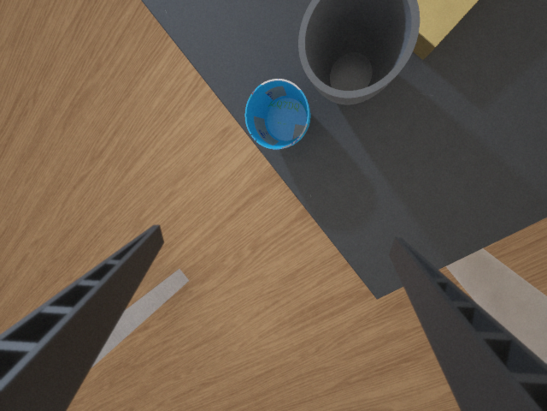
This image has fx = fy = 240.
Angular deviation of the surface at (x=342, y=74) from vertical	90 degrees
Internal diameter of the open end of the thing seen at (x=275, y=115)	6.1cm
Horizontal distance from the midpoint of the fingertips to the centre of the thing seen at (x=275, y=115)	7.8cm
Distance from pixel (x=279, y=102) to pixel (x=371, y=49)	10.2cm
